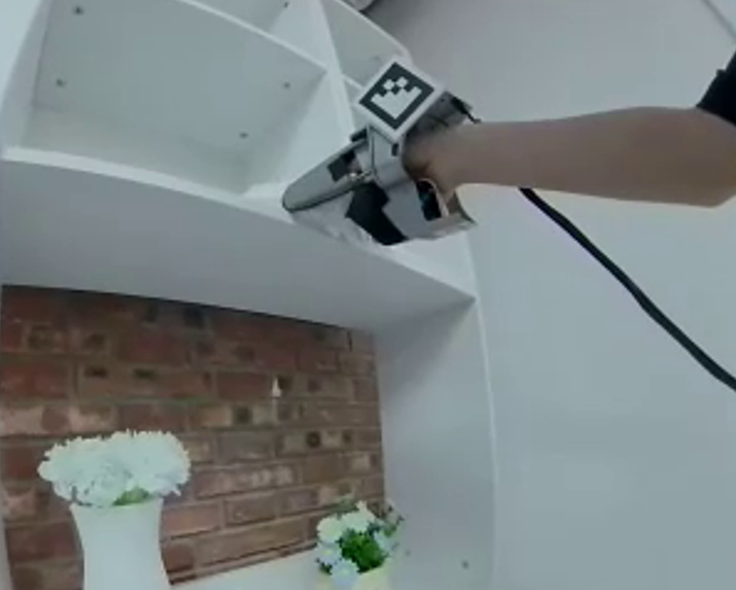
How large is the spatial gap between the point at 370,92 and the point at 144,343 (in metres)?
0.461

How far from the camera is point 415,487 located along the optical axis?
687mm

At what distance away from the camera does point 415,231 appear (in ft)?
1.245

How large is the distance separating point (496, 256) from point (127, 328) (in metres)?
0.668

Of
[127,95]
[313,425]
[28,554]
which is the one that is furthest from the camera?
[313,425]

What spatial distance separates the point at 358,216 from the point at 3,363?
1.627 feet

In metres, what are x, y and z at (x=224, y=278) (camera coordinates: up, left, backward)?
(0.029, 0.189, -0.494)

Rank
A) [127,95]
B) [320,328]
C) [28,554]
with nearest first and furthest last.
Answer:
[28,554] < [127,95] < [320,328]

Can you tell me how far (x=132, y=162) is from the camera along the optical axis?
0.552 m

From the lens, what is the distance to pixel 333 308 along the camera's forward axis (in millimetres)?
676

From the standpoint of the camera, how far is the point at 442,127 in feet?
1.236

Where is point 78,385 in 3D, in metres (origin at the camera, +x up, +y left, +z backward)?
(-0.104, 0.407, -0.418)

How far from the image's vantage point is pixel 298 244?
447mm

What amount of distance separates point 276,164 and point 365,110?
32.5 centimetres

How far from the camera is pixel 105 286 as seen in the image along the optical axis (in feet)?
1.417

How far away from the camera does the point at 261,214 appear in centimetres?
38.1

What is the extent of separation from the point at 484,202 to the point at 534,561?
69.2 centimetres

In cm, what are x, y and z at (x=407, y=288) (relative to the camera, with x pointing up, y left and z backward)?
(1.0, -6.2, -62.7)

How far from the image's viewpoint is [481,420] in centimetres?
64.5

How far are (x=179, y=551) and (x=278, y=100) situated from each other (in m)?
0.759

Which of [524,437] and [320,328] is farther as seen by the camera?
[320,328]

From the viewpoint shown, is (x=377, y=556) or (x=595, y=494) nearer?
(x=377, y=556)
